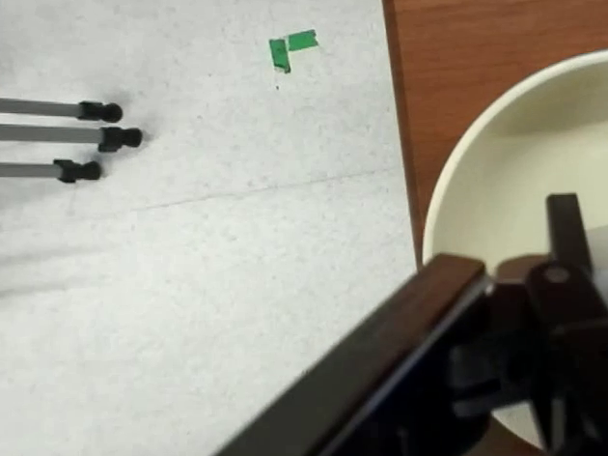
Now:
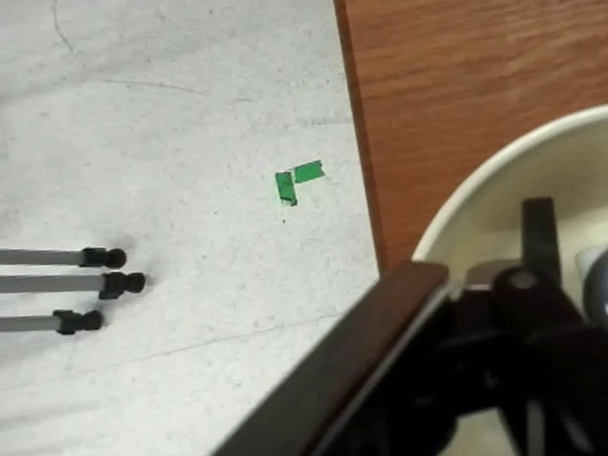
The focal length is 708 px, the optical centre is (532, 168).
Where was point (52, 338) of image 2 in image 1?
[53, 185]
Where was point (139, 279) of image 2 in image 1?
[136, 134]
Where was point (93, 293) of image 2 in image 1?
[91, 145]
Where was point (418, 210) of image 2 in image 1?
[439, 112]
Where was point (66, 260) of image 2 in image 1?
[63, 112]
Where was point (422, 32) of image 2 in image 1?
out of view
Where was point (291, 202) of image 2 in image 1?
[285, 69]
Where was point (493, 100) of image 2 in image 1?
[512, 22]
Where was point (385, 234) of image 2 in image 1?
[411, 135]
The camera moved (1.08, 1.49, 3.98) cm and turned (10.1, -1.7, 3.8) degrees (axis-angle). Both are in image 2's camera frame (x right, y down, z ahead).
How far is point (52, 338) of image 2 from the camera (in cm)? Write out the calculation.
Match in image 1: (53, 185)
Lens distortion: small
Without the rotation = (53, 185) rotated by (-10.1, 1.7, -3.8) degrees = (78, 342)
Parallax in x = 78 - 52 = 26 px
Pixels from centre = 78 - 532 = -454 px
Depth = (focal length * move right - pixels from centre * move ahead) / parallax = (708 * 1.08 - (-454) * 3.98) / 26 = (764.64 - (-1806.92)) / 26 = 2571.56 / 26 = 98.9 cm
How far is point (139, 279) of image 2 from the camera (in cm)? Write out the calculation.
Match in image 1: (136, 134)
Lens distortion: small
Without the rotation = (136, 134) rotated by (-10.1, 1.7, -3.8) degrees = (162, 284)
Parallax in x = 162 - 139 = 23 px
Pixels from centre = 162 - 532 = -370 px
Depth = (focal length * move right - pixels from centre * move ahead) / parallax = (708 * 1.08 - (-370) * 3.98) / 23 = (764.64 - (-1472.6)) / 23 = 2237.24 / 23 = 97.3 cm
